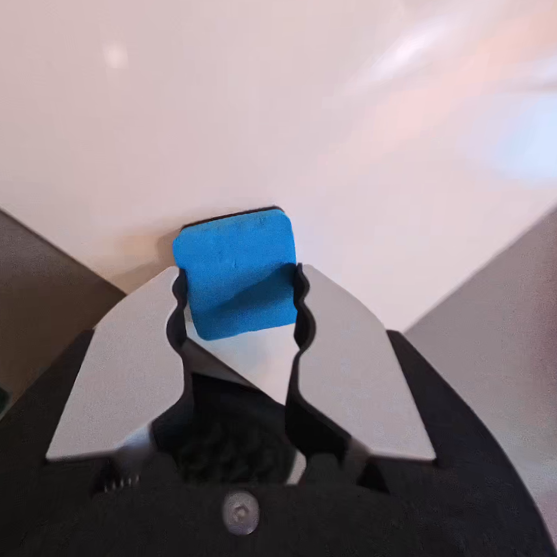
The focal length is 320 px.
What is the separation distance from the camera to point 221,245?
0.128 metres

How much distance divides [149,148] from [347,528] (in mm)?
137

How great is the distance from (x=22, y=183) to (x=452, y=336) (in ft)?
0.749

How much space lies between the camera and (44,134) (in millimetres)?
118

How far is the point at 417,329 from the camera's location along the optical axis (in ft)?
0.614

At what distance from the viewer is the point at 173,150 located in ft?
0.426

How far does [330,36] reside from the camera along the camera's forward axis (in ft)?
0.416

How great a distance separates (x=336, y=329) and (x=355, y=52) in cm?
10.8

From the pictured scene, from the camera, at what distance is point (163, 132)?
127 millimetres

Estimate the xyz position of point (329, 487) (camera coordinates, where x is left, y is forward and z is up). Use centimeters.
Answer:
(-0.8, 5.3, -3.5)

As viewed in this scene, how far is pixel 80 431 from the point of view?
0.059 m

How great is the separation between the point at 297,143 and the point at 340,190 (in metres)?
0.028

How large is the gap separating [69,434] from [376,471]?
0.200 feet

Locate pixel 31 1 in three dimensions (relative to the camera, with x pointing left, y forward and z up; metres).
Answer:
(0.087, 0.104, 0.096)

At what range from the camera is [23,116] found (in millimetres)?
115

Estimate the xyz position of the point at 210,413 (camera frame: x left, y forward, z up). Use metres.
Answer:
(0.038, 0.164, -0.073)

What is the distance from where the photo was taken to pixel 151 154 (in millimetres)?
129

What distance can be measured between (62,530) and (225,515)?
0.080 ft
